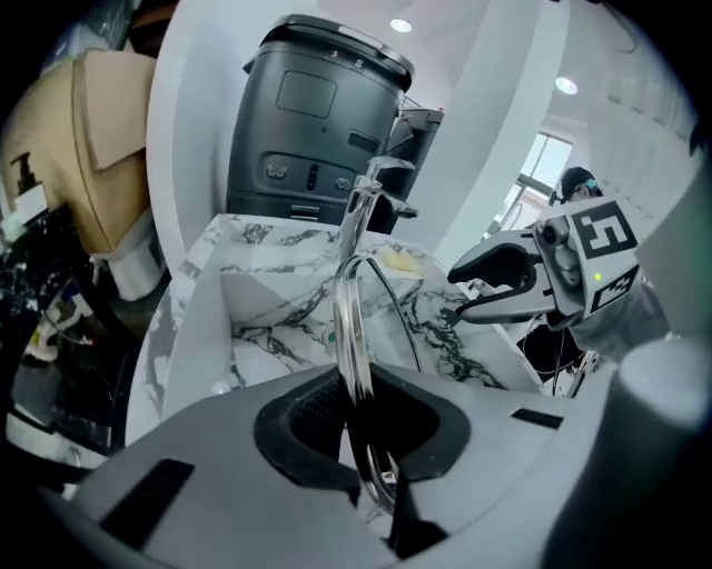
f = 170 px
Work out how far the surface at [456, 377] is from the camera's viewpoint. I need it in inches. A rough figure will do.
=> 11 in, roughly.
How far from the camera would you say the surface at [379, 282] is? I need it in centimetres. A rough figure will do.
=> Close to 32 cm.
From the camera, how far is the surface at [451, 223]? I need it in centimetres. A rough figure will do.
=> Looks like 43 cm.
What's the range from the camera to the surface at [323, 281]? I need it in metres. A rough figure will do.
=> Around 0.27 m.
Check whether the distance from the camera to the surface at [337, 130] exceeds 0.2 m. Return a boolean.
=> True
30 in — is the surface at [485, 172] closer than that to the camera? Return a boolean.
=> True
